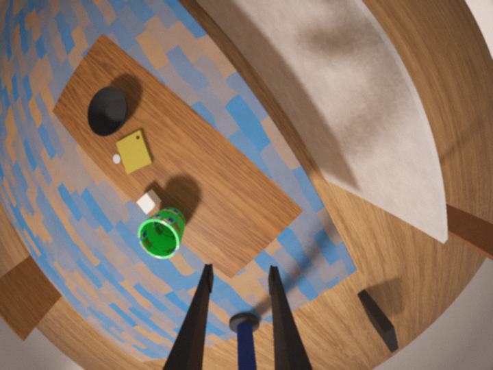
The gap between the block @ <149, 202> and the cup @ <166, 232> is 1.1 cm.
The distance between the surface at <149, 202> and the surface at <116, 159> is 13.2 cm.
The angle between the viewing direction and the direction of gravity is 13°.
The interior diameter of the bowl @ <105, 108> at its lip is 10.3 cm.
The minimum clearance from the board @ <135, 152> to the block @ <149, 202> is 5.3 cm.
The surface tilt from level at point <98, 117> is 61°.
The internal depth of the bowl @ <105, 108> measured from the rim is 4.3 cm.
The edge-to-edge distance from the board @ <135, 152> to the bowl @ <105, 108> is 2.2 cm.
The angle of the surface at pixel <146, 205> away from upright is 90°.
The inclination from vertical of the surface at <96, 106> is 24°.
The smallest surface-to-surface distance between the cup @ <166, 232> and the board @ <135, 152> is 10.0 cm.
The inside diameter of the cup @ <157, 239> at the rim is 7.4 cm.
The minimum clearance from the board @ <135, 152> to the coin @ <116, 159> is 0.7 cm.
